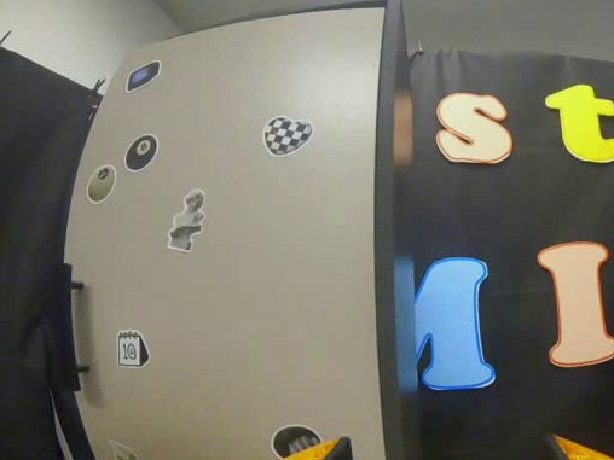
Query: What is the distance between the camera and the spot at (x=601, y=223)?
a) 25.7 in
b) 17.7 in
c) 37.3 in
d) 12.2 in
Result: a
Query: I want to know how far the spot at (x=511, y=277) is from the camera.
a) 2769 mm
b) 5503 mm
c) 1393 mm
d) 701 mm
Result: d
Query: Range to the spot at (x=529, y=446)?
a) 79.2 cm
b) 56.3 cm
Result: b
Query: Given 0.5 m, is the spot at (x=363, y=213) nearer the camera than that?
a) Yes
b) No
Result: a
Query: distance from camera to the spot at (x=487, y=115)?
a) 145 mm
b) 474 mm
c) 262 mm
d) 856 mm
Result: d
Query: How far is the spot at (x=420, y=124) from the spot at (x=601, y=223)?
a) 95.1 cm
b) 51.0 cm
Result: b
